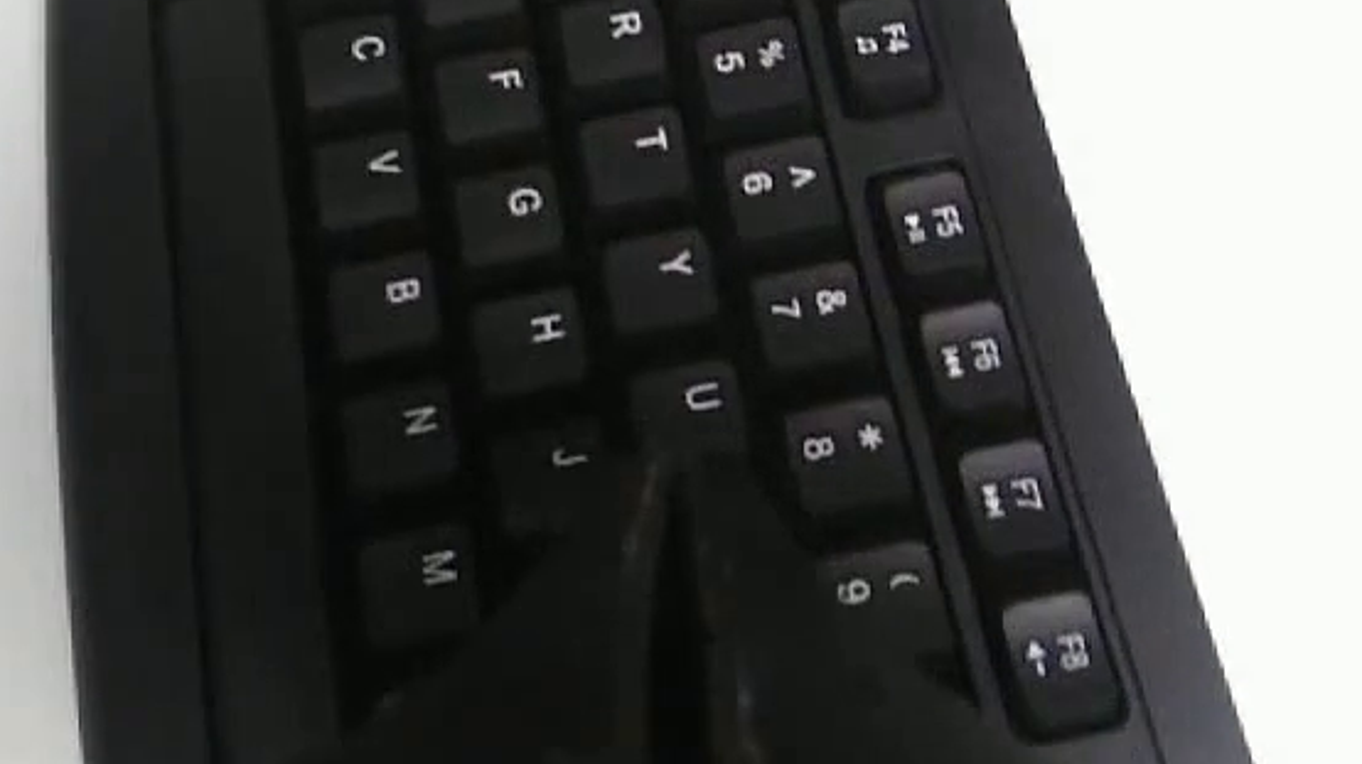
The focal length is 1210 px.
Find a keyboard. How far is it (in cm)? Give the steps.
Position in the image: (547, 106)
Endpoints: (57, 313), (1100, 313)
Apparent size = 1100 - 57 = 1043 px
Actual size ~ 14.8 cm
Depth = focal length * actual size / apparent size = 1210 * 14.8 / 1043 = 17.2 cm
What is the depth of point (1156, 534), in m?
0.15
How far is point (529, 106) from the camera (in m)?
0.18
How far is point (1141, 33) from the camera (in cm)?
19.5
